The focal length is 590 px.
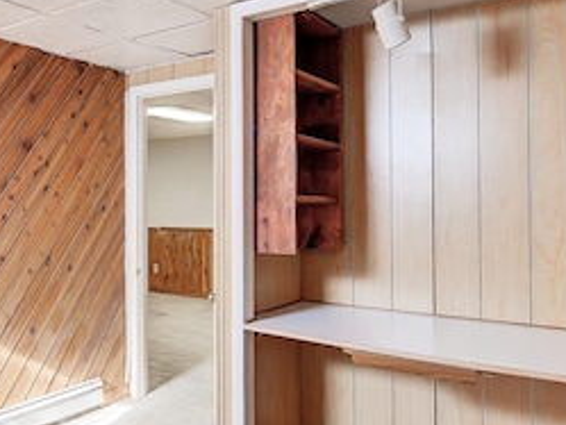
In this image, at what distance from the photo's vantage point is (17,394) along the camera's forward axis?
3284 millimetres

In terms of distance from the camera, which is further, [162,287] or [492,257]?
[162,287]

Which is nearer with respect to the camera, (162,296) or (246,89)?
(246,89)

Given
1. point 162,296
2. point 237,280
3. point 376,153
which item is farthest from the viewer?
point 162,296

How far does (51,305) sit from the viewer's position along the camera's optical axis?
11.6 feet

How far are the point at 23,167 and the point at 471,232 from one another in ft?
8.25

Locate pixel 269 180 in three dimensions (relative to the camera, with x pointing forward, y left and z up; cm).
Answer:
(286, 10, 14)

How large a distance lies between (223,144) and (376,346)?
3.85 feet

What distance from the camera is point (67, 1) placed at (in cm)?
272

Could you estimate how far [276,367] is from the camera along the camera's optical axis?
3.24m

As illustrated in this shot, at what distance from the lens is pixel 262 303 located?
3082mm

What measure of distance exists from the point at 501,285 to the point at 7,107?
9.26ft

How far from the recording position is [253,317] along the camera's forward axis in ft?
9.44

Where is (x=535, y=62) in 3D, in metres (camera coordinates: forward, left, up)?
(3.08, -1.09, 0.66)

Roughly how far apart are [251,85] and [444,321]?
1495 millimetres

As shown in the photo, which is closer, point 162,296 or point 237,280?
point 237,280

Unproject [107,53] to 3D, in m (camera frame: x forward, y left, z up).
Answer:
(3.67, 1.14, 1.01)

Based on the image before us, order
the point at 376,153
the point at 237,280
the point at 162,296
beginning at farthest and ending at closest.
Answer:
the point at 162,296
the point at 376,153
the point at 237,280

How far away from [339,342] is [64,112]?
92.3 inches

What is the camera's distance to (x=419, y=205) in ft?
10.9

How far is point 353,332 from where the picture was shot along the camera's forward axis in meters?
2.71

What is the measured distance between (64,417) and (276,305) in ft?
5.44

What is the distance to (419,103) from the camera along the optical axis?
3.32 m
